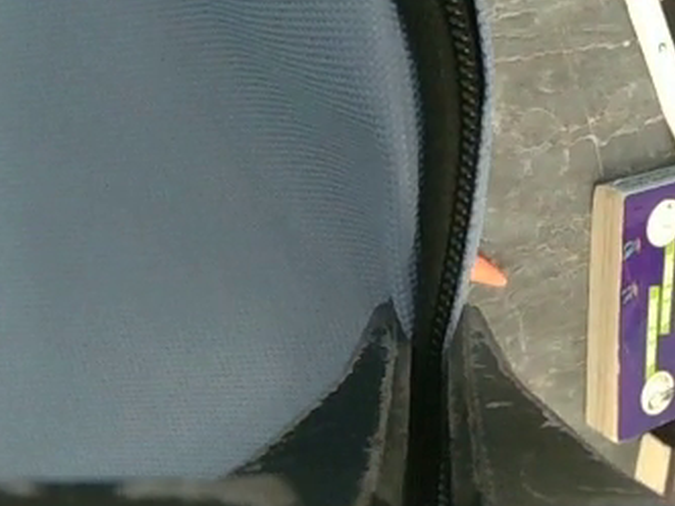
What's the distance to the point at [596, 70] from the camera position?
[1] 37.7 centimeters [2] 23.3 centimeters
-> [1] 37.7 centimeters
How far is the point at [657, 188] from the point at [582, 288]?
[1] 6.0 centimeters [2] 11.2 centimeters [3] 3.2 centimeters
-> [1] 6.0 centimeters
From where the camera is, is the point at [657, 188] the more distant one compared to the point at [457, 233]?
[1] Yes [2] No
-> [1] Yes
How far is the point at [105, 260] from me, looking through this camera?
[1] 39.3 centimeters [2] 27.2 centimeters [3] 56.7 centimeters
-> [2] 27.2 centimeters
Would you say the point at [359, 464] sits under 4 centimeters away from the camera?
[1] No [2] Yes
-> [1] No
